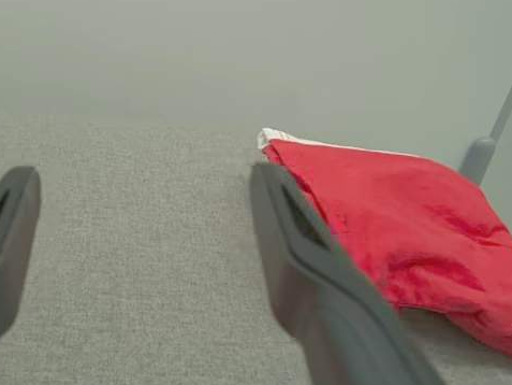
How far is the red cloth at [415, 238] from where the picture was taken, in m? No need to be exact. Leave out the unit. 0.32
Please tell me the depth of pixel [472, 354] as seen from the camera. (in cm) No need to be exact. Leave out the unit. 33
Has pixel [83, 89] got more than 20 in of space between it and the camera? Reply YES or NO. YES.
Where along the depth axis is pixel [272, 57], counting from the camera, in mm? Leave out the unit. 795
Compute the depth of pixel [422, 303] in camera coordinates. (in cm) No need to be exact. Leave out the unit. 31
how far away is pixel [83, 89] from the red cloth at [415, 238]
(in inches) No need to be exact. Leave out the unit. 22
